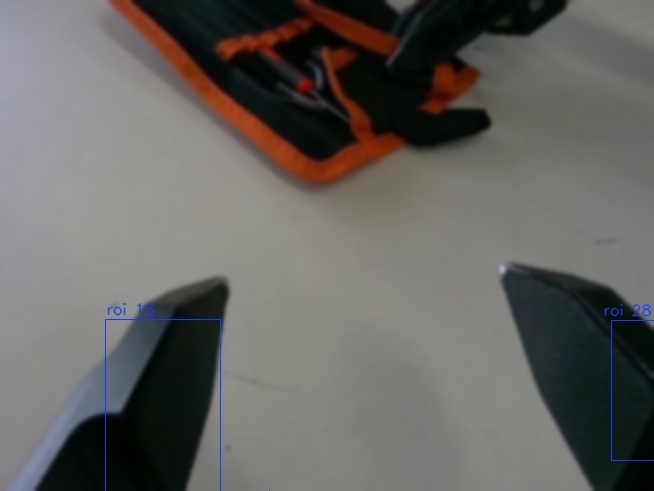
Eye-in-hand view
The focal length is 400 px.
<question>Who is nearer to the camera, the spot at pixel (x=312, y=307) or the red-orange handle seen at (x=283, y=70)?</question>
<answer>spot at pixel (x=312, y=307)</answer>
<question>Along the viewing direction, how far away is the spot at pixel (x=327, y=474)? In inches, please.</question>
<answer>4.9</answer>
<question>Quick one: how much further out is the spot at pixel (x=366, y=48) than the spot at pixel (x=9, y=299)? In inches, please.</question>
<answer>3.5</answer>
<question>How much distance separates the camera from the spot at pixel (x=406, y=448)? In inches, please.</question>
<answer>5.2</answer>
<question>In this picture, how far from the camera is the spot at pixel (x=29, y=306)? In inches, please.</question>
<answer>5.5</answer>
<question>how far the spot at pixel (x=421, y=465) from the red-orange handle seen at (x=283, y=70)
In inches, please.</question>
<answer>7.3</answer>
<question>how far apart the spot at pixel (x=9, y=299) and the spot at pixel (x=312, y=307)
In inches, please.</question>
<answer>4.2</answer>
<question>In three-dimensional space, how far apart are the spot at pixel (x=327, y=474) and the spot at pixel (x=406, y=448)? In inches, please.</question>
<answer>1.1</answer>
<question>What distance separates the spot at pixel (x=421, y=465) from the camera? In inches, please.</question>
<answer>5.1</answer>
